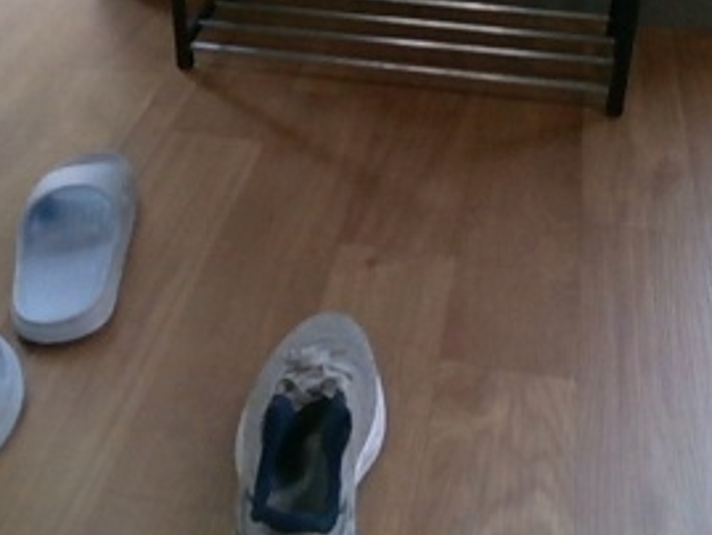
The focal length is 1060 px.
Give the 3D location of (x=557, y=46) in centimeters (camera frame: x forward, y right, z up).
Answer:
(126.0, 24.2, 26.7)

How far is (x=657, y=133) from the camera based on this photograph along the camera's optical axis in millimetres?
1106

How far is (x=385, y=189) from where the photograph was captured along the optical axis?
101.4 centimetres

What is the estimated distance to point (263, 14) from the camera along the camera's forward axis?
131.9cm

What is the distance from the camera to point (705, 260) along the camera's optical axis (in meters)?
0.937

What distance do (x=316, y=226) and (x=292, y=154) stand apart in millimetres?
119

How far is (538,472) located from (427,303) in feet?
0.615

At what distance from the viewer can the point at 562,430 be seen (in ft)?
2.580

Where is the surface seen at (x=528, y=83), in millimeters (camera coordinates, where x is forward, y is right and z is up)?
(1152, 189, 203)

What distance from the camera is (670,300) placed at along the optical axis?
0.894 metres

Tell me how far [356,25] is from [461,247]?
1.505 feet

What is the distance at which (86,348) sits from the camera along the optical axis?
84.2 centimetres

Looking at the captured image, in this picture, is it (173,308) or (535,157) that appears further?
(535,157)

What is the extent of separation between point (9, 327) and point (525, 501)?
0.431m

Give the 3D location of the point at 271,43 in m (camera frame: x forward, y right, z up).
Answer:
(1.247, -0.102, 0.269)

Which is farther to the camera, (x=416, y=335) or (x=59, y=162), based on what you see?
(x=59, y=162)

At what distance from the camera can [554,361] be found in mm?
841

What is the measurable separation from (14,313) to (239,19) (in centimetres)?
58.1

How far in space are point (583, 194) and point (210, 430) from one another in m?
0.440

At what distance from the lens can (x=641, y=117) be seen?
1.130 m

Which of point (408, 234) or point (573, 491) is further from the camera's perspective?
point (408, 234)
